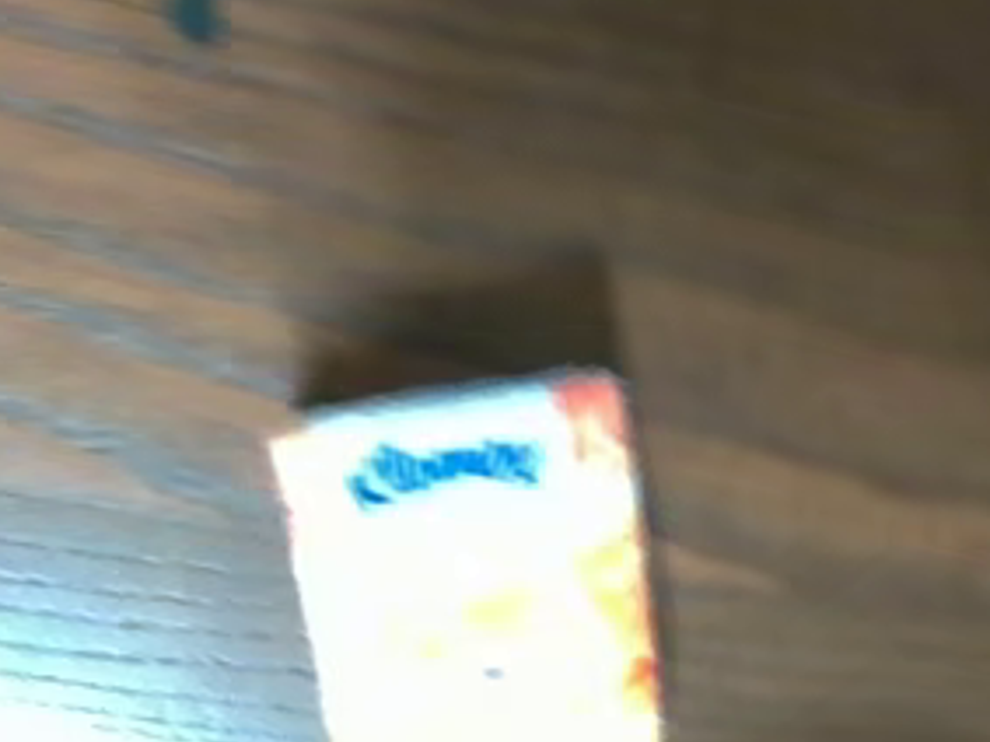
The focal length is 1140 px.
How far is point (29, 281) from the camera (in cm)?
18.1
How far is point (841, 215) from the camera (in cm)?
19.6
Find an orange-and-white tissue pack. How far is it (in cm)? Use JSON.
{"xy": [467, 484], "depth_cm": 16.5}
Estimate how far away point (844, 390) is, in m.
0.20
